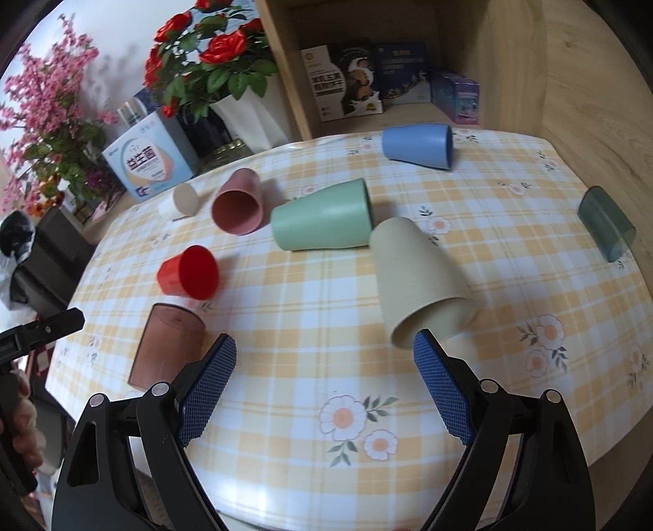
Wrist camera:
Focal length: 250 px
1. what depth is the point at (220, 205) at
12.6 inches.
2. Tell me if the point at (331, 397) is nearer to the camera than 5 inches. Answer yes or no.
No.
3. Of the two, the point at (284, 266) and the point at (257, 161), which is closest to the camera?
The point at (284, 266).
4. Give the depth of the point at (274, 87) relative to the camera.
14.9 inches.
